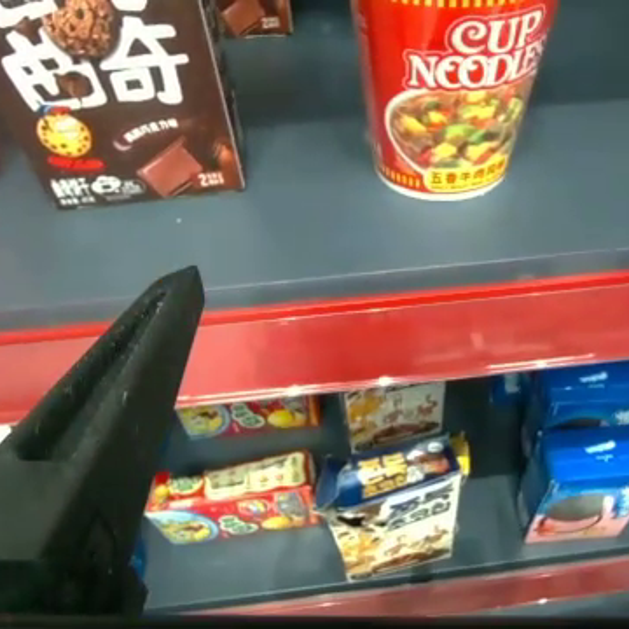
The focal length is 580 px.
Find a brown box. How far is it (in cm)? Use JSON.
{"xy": [96, 67], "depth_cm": 22.1}
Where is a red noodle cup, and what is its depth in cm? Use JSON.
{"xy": [451, 51], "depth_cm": 20.5}
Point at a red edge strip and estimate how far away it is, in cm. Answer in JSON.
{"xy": [493, 329], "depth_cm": 22.7}
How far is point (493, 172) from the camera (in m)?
0.254
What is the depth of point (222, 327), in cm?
21.7
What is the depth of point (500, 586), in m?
0.550
